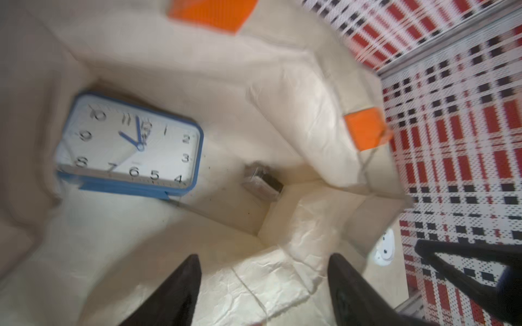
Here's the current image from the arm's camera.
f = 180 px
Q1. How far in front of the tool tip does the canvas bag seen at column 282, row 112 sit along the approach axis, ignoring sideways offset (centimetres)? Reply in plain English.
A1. Looking down the gripper's axis, the fingertips are behind the canvas bag seen at column 282, row 112 by 14.5 cm.

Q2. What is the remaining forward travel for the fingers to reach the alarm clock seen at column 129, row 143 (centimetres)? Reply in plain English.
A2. Measured along the approach axis, the fingertips are short of the alarm clock seen at column 129, row 143 by 15.4 cm.

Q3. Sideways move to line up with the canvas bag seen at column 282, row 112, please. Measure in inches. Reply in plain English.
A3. To be in line with the canvas bag seen at column 282, row 112, the fingertips should slide 0.8 in to the right.

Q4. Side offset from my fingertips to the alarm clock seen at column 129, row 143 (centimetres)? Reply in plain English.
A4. The lateral shift required before the jaws line up with the alarm clock seen at column 129, row 143 is 17.0 cm to the left.

